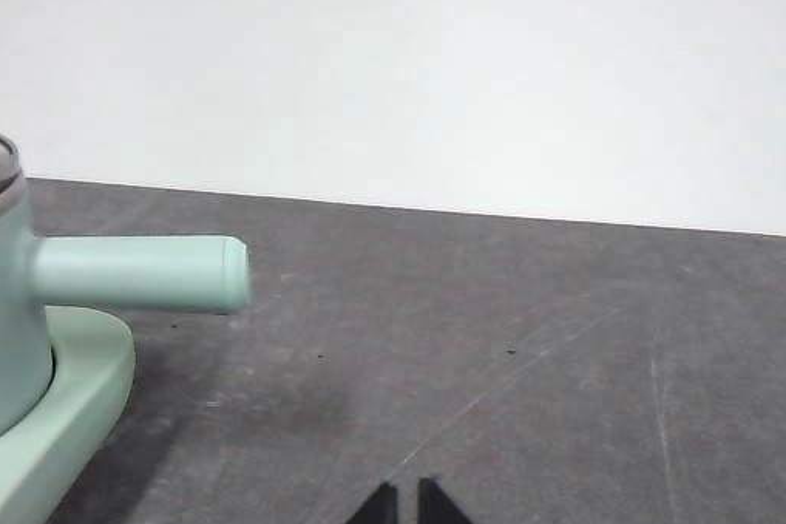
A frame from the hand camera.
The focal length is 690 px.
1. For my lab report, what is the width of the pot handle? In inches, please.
1.1
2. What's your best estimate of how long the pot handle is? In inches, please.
3.1
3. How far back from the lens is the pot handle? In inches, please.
10.4
